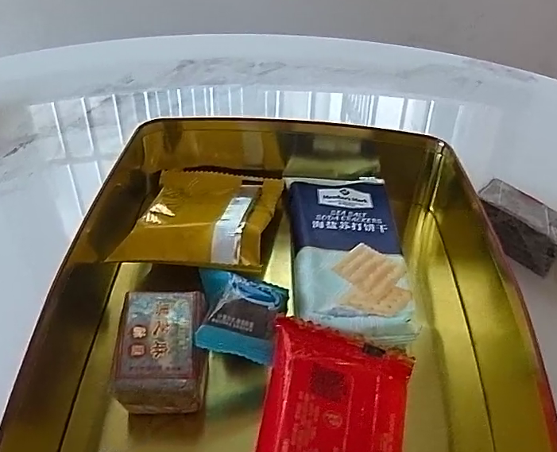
- how far away is the gold tin at (507, 311) from the camera in this shot
Answer in a sentence.
- I'd estimate 178 millimetres.
- Which has the larger depth value, the spot at (548, 303) or the spot at (51, 16)? Answer in a sentence.
- The spot at (51, 16) is farther.
- How far away from the viewer does the spot at (474, 326) sit? Tell me briefly.
- 211 millimetres.
- What's the camera's distance to the spot at (192, 55)? Answer in a sentence.
- The camera is 508 millimetres from the spot at (192, 55).
